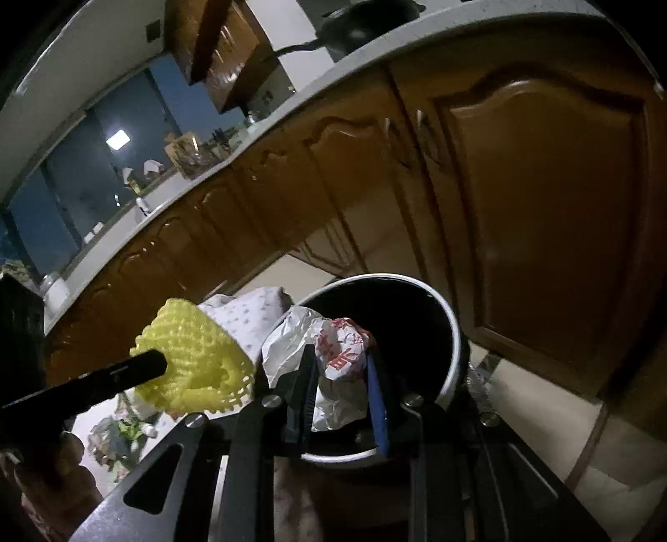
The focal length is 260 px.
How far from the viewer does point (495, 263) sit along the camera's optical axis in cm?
43.3

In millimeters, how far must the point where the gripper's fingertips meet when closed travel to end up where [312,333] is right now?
20

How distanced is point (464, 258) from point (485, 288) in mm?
85

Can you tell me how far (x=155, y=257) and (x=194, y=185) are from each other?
505mm

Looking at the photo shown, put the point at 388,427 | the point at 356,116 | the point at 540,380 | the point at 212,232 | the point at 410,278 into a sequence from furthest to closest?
the point at 212,232, the point at 540,380, the point at 356,116, the point at 410,278, the point at 388,427

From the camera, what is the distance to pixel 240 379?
0.150 meters

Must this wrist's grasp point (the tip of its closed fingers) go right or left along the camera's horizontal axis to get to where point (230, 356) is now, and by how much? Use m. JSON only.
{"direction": "left", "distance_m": 0.071}

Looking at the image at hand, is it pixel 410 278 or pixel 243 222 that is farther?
pixel 243 222

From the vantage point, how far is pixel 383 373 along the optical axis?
0.324ft

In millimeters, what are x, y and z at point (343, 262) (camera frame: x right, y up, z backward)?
(18, 100, -1051)

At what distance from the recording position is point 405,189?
0.495 m

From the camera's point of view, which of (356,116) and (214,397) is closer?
(214,397)

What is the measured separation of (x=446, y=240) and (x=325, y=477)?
0.485 meters

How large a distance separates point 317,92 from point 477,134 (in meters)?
0.352

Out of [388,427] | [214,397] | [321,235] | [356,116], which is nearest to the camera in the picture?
[388,427]

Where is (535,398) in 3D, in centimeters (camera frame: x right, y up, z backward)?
(50.7, -28.8, -47.2)

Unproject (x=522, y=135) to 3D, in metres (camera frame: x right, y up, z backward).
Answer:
(0.247, 0.203, -0.232)

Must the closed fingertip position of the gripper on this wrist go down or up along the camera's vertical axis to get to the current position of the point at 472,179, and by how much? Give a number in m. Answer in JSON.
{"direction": "up", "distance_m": 0.213}

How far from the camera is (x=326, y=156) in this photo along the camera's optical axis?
0.623 metres

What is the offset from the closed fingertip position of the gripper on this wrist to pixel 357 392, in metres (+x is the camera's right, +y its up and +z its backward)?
(0.009, -0.017, 0.006)

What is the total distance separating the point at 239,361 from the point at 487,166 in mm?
410

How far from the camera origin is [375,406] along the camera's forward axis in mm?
89

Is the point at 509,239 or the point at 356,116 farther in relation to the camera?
the point at 356,116

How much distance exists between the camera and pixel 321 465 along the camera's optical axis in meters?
0.147

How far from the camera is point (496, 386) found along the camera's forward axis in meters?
0.559

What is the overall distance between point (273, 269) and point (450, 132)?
149.1 centimetres

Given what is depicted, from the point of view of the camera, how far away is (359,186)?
2.002 ft
